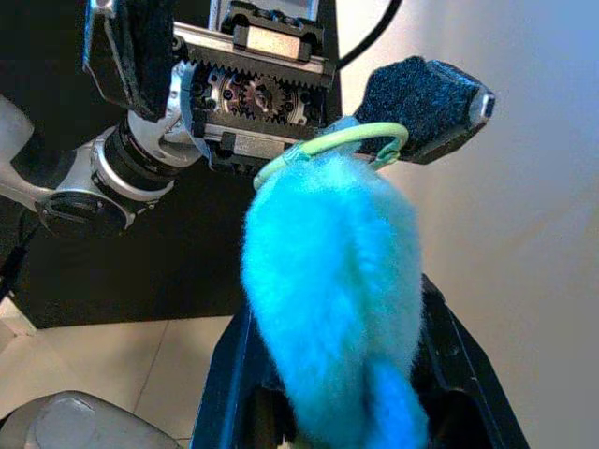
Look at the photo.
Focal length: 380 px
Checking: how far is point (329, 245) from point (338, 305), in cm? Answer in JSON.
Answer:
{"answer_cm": 1.0}
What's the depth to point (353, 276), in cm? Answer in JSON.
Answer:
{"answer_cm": 6.2}
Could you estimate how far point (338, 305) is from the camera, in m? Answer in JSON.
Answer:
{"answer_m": 0.061}
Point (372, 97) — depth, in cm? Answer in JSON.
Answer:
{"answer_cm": 11.6}
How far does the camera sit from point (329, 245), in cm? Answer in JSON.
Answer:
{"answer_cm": 6.3}
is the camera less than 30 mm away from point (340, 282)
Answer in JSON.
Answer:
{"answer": false}
